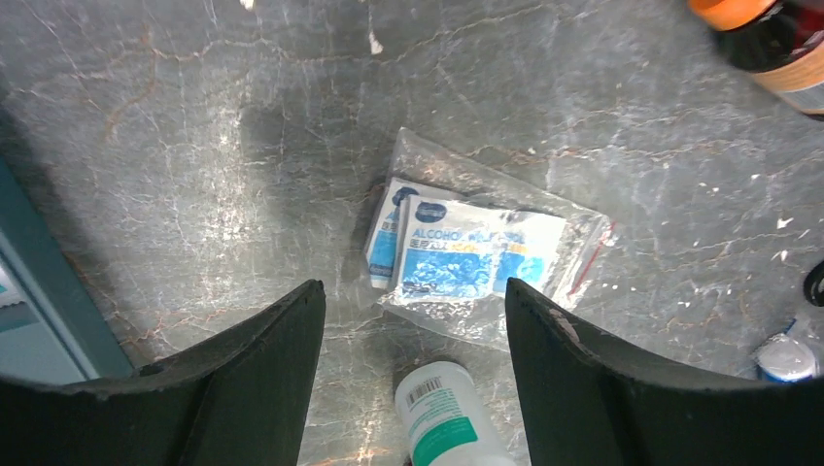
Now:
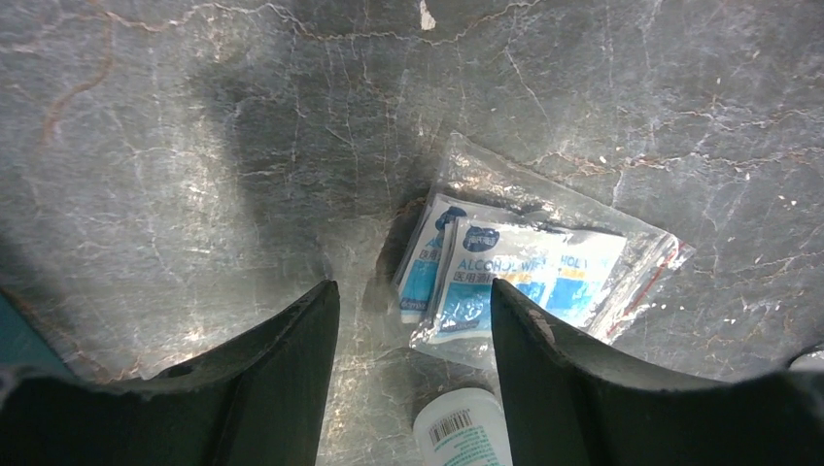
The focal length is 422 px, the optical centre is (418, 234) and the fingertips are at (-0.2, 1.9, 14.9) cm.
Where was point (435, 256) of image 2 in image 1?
[394, 227]
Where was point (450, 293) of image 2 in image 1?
[408, 258]
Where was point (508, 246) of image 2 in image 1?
[455, 219]
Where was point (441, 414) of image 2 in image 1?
[416, 382]
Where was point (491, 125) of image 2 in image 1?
[434, 124]
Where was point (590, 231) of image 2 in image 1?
[529, 212]
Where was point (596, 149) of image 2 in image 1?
[524, 143]
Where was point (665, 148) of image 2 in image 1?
[584, 141]
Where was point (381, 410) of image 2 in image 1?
[365, 381]
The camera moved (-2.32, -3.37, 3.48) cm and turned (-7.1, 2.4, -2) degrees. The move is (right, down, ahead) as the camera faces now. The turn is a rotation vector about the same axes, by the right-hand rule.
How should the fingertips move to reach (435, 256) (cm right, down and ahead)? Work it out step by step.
In image 1: (394, 227)
Lens distortion: small
With the camera's turn undone = (394, 227) rotated by (7.1, -2.4, 2) degrees = (377, 173)
Disparity in y = 173 - 256 = -83 px
Pixels from centre = 173 - 234 = -61 px
Depth = (focal length * move down - pixels from centre * move ahead) / disparity = (422 * (-3.37) - (-61) * 3.48) / (-83) = (-1422.14 - (-212.28)) / (-83) = -1209.86 / (-83) = 14.6 cm
Right of the camera = (x - centre x) * depth / focal length = (435 - 418) * 14.6 / 422 = 0.6 cm
Down from the camera = (y - centre y) * depth / focal length = (256 - 234) * 14.6 / 422 = 0.8 cm
From the fingertips = (right, down, depth) - fingertips = (0.6, 0.8, 14.6) - (-0.2, 1.9, 14.9) = (0.8, -1.1, -0.3) cm
Is that point where the fingertips would close? maybe
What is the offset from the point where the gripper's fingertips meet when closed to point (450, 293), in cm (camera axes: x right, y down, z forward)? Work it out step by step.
In image 1: (408, 258)
Lens distortion: small
With the camera's turn undone = (408, 258) rotated by (7.1, -2.4, 2) degrees = (390, 205)
Disparity in y = 205 - 293 = -88 px
Pixels from centre = 205 - 234 = -29 px
Depth = (focal length * move down - pixels from centre * move ahead) / disparity = (422 * (-3.37) - (-29) * 3.48) / (-88) = (-1422.14 - (-100.92)) / (-88) = -1321.22 / (-88) = 15.0 cm
Right of the camera = (x - centre x) * depth / focal length = (450 - 418) * 15.0 / 422 = 1.1 cm
Down from the camera = (y - centre y) * depth / focal length = (293 - 234) * 15.0 / 422 = 2.1 cm
From the fingertips = (right, down, depth) - fingertips = (1.1, 2.1, 15.0) - (-0.2, 1.9, 14.9) = (1.3, 0.2, 0.1) cm
Is that point where the fingertips would close? yes
